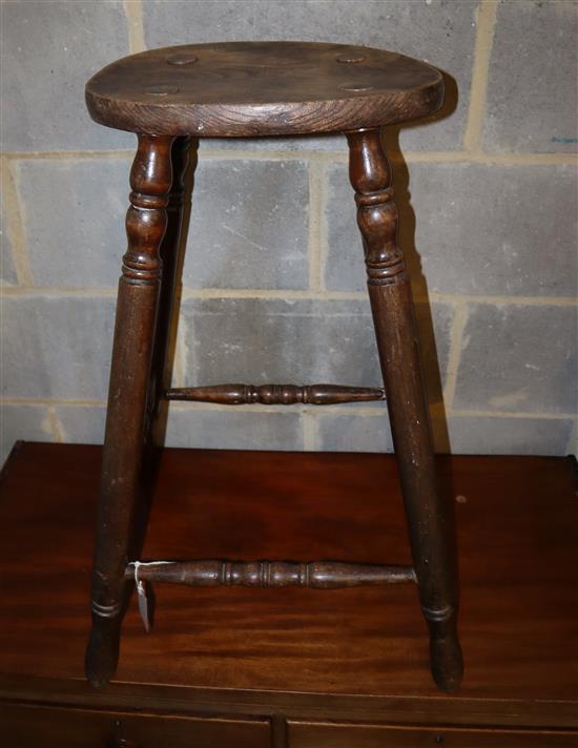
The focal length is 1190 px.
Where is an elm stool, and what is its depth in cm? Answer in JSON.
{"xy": [148, 305], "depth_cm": 130.1}
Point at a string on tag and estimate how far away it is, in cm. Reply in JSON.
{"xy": [143, 590], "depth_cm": 147.5}
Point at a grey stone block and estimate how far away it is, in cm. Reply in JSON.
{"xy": [291, 343], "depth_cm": 177.7}
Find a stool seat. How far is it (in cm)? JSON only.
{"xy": [263, 89], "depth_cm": 124.5}
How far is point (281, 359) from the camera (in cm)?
179.6
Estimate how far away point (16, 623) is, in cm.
157.5
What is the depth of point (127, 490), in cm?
138.5
